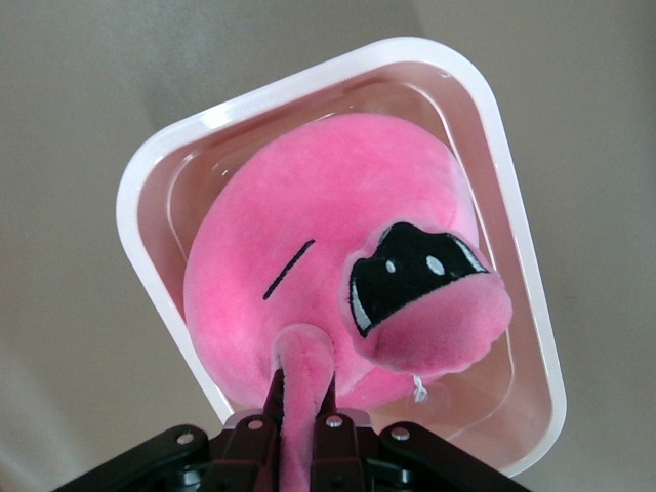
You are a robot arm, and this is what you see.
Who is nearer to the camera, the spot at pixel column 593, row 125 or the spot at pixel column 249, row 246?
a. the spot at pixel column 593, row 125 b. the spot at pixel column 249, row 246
b

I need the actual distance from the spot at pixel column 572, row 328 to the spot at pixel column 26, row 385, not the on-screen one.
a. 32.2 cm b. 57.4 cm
b

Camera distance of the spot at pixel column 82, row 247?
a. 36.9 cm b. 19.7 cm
a

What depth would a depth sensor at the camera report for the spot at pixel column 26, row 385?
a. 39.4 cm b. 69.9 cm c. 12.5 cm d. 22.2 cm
a

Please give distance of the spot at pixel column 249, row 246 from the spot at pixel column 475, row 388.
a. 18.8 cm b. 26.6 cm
b

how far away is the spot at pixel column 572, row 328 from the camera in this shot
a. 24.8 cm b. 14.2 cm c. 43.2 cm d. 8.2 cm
c

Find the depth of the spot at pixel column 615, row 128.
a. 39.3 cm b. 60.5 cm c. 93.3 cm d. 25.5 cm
a

